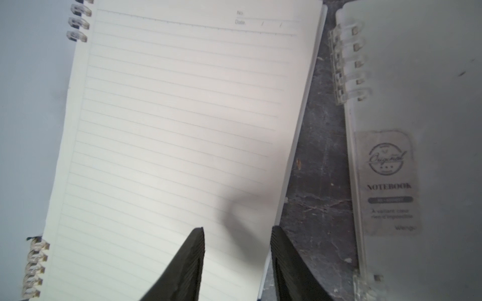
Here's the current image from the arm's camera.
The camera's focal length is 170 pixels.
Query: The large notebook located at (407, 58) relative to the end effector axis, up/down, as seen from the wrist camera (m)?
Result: up 0.087 m
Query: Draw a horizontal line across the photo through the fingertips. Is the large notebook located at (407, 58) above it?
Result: yes
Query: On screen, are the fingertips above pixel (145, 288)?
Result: yes
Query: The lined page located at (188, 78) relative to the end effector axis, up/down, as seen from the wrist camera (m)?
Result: up 0.074 m
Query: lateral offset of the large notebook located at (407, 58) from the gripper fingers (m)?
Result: right 0.102 m
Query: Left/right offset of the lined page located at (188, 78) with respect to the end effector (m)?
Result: left 0.037 m
